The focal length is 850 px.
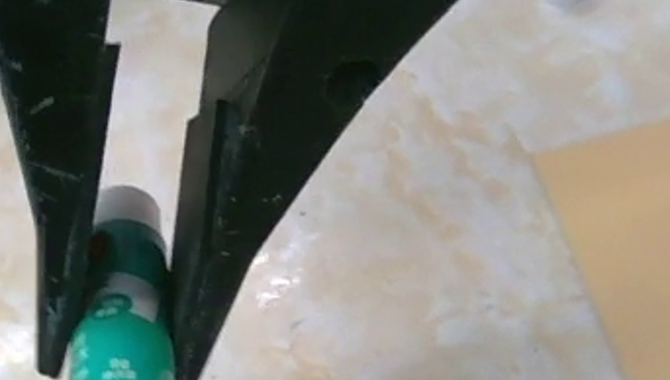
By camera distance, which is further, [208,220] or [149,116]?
[149,116]

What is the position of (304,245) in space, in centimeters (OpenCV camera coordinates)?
(-1.6, 2.8, 42.1)

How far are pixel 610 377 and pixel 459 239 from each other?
3.59 inches

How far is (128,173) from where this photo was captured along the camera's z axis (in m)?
0.453

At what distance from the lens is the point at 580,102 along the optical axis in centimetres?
44.7

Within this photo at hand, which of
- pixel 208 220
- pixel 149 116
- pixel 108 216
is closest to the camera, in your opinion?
pixel 208 220

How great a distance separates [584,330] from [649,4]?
0.605ft

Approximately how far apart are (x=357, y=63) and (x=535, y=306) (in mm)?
293

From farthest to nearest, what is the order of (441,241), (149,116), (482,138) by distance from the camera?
(149,116) → (482,138) → (441,241)

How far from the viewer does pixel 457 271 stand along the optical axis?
0.406 m

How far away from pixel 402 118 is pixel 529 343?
13.5 centimetres

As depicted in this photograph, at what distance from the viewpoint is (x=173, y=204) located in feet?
1.445

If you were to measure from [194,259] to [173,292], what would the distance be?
17 millimetres

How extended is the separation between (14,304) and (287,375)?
149mm

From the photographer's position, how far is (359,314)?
400 millimetres

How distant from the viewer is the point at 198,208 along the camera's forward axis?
147 millimetres

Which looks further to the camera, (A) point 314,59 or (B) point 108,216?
(B) point 108,216

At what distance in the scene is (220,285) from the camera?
148 mm

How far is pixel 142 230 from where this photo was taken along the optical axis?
17.0cm

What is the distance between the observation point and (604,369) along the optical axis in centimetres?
37.7

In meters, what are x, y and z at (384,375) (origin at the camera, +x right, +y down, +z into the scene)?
(0.022, 0.084, 0.383)

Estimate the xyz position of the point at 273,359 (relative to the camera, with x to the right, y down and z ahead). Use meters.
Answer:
(-0.029, 0.080, 0.392)

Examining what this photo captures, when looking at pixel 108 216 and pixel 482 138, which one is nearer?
pixel 108 216
